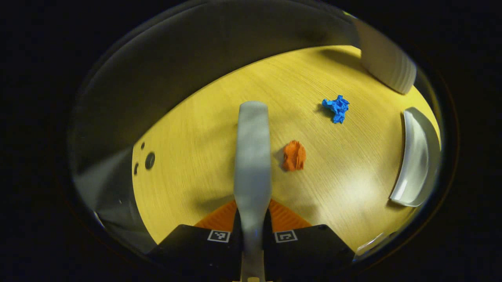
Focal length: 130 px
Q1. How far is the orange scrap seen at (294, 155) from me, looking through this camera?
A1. Approximately 5.8in.

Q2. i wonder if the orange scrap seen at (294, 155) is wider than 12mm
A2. Yep.

